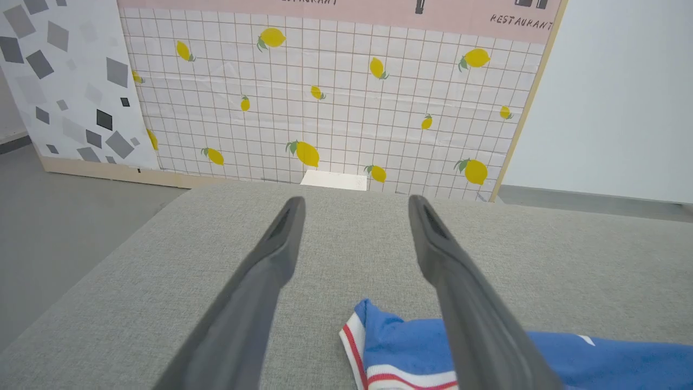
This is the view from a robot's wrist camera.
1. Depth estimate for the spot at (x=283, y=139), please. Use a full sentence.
The spot at (x=283, y=139) appears at a camera distance of 33.7in.
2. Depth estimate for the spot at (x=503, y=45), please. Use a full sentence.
The spot at (x=503, y=45) appears at a camera distance of 26.7in.
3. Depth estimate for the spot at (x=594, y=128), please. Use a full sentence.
The spot at (x=594, y=128) appears at a camera distance of 35.9in.
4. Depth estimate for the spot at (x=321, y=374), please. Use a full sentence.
The spot at (x=321, y=374) appears at a camera distance of 7.1in.
